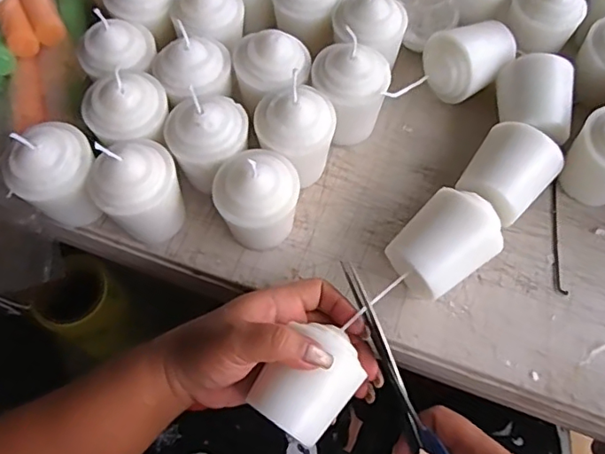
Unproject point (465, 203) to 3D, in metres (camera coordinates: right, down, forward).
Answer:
(0.108, -0.016, 0.361)

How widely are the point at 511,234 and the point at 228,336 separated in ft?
0.757

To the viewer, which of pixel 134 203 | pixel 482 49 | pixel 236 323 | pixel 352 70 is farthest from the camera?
pixel 482 49

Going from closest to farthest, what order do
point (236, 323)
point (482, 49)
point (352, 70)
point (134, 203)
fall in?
1. point (236, 323)
2. point (134, 203)
3. point (352, 70)
4. point (482, 49)

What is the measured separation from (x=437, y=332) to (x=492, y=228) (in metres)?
0.081

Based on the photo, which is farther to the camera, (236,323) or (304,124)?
(304,124)

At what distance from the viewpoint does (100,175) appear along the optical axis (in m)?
0.352

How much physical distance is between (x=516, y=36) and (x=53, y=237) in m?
0.399

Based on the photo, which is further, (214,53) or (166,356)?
(214,53)

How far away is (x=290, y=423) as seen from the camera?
31.3cm

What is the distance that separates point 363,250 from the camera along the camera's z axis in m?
0.404

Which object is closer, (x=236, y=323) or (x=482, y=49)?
(x=236, y=323)

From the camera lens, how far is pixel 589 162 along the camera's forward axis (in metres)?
0.394

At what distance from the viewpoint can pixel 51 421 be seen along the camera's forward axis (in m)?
0.326

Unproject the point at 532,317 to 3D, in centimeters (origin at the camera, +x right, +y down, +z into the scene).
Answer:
(16.1, 6.3, 37.9)

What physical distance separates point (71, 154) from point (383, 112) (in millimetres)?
248

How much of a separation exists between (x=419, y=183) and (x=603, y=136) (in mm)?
130

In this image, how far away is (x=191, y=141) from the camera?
368mm

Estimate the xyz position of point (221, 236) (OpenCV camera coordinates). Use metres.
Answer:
(-0.061, 0.007, 0.407)

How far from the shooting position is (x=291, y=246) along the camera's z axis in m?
0.404

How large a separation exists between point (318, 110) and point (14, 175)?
205 mm

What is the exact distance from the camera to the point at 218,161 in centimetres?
37.2

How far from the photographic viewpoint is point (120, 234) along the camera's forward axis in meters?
0.412
